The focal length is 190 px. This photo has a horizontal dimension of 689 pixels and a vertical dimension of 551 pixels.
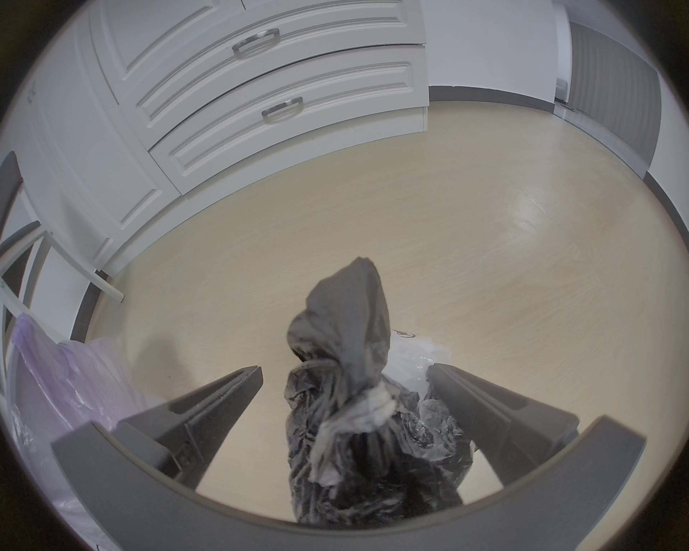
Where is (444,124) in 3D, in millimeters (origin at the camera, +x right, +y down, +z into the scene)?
(348, -528, 489)

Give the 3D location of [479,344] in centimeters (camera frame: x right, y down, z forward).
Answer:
(13.6, 6.8, 15.5)

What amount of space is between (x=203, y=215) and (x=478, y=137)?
0.894 meters

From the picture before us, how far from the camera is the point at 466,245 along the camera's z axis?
0.220m

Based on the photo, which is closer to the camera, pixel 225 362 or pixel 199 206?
pixel 225 362

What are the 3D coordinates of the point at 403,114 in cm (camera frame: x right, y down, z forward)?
(16.7, -45.9, 41.4)

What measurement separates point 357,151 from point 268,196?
268 millimetres

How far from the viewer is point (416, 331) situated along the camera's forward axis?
0.591 ft

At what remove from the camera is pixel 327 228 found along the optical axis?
297mm

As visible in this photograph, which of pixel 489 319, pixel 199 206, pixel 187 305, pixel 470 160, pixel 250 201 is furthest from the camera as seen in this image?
pixel 199 206

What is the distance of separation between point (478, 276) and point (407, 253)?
9.2cm

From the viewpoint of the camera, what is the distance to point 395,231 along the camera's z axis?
0.260 m

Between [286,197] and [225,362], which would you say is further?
[286,197]

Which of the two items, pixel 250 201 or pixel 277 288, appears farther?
pixel 250 201

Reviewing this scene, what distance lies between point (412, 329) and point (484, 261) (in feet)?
0.433

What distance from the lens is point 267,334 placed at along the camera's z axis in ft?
0.710

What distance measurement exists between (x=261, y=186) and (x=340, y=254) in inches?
15.17

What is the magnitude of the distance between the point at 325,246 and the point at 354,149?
0.370m

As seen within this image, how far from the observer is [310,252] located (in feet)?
0.906

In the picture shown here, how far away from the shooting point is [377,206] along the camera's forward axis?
300 millimetres

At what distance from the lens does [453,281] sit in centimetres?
19.9

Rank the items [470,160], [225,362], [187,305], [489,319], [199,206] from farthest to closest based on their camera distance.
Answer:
[199,206] → [470,160] → [187,305] → [225,362] → [489,319]

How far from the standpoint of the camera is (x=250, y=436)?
15.1 cm
